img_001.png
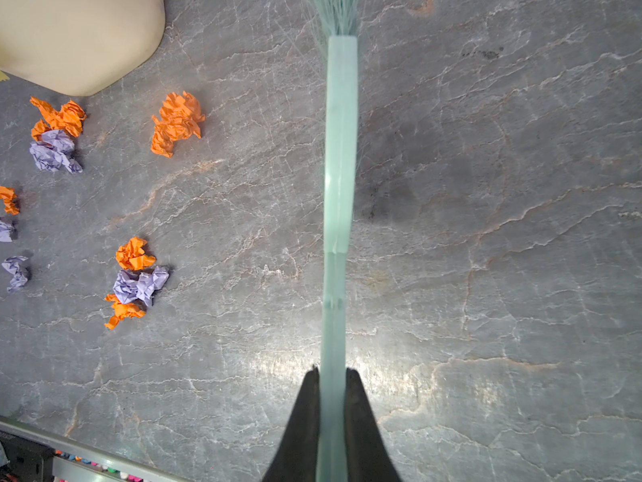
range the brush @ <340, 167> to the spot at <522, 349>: 19.2 cm
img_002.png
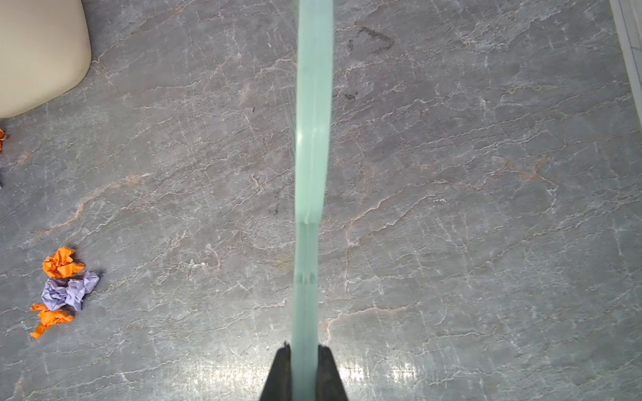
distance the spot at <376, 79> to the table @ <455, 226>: 16.5 cm
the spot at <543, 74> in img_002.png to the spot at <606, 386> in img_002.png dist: 27.2 cm
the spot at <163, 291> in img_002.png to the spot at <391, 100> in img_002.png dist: 31.6 cm
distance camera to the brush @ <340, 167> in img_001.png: 8.4 cm
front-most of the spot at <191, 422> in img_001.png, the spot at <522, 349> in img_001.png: the spot at <522, 349> in img_001.png
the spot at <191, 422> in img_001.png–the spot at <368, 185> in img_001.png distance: 27.9 cm
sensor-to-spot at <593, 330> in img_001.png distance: 17.3 cm
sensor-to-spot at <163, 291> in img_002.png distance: 29.1 cm
